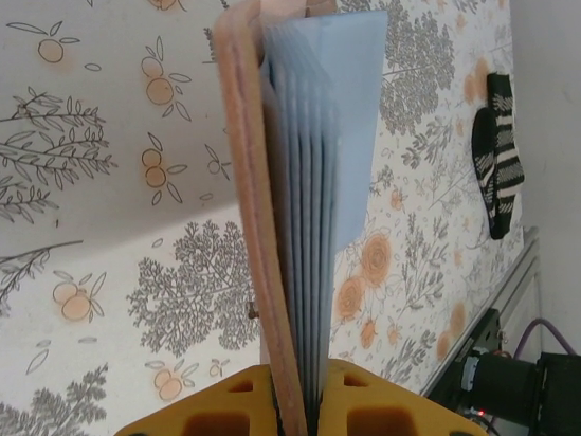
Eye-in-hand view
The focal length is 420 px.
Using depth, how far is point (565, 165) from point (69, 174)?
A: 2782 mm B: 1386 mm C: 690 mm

C

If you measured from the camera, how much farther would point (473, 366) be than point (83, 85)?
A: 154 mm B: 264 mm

B

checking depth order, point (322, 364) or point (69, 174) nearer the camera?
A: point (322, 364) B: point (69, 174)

A

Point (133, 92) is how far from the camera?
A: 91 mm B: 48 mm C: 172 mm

C

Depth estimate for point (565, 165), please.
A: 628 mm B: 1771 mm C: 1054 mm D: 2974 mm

A

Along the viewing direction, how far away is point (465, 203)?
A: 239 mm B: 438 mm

B

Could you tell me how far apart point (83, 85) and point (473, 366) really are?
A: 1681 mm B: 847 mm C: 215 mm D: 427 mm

D

